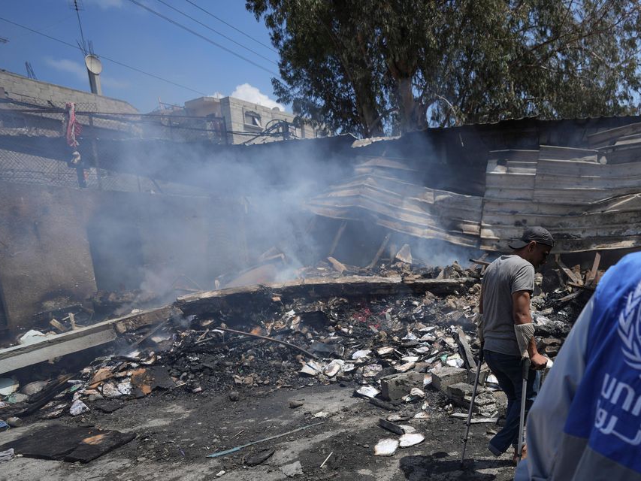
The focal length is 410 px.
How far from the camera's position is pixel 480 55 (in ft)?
47.3

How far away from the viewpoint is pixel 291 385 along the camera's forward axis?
20.1ft

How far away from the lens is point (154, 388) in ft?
20.9

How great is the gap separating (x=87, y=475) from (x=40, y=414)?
2.62 meters

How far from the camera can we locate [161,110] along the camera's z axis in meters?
35.3

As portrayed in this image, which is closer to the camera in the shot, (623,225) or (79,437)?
(79,437)

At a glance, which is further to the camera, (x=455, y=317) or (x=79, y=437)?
(x=455, y=317)

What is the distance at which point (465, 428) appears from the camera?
4.25 metres

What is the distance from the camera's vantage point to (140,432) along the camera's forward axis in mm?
4989

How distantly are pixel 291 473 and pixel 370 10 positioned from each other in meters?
13.9

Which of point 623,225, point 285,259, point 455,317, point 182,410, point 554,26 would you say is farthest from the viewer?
point 554,26

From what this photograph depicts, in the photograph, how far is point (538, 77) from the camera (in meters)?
15.7

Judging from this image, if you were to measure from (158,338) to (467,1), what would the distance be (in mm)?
13538

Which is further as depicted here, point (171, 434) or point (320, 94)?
point (320, 94)

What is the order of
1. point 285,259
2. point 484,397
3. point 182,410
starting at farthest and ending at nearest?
point 285,259, point 182,410, point 484,397

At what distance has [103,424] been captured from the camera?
5.39m

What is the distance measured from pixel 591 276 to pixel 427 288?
315 cm

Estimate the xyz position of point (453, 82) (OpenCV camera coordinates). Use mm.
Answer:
(5068, -6014, 15527)

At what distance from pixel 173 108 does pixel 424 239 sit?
3113 cm

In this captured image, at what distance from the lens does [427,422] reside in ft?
14.7

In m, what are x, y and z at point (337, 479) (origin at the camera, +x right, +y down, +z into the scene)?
(0.15, 2.09, 3.59)

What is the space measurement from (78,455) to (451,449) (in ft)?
12.7

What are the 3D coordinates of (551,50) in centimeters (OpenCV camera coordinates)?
(897, -737, 1579)
